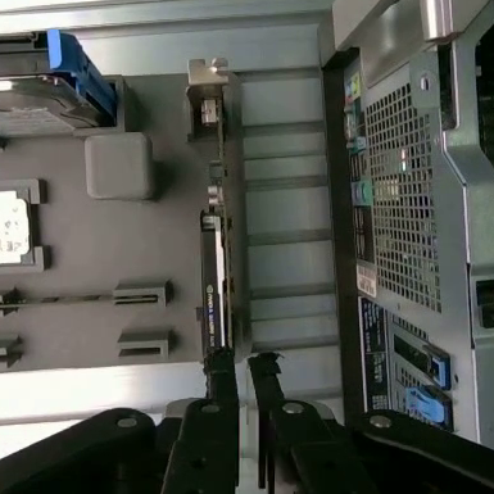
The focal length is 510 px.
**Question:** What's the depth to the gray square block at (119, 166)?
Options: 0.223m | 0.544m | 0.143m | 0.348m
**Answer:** 0.223m

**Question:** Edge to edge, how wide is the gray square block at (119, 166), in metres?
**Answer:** 0.029m

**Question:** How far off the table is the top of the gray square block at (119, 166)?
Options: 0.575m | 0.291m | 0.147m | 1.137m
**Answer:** 0.147m

